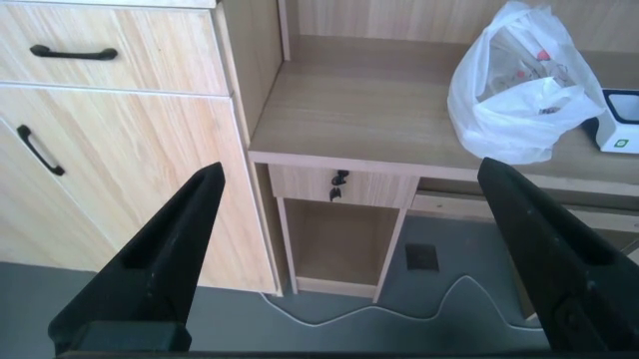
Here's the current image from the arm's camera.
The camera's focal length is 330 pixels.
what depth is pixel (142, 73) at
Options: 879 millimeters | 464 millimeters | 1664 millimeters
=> 464 millimeters
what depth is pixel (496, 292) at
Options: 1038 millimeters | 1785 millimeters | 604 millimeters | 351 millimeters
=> 1038 millimeters
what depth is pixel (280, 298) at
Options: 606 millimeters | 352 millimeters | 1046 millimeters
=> 1046 millimeters
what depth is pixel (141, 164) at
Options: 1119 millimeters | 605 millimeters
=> 605 millimeters
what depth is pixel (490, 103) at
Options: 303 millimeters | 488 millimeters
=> 488 millimeters
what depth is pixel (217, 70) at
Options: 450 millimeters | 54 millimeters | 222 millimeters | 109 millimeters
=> 450 millimeters
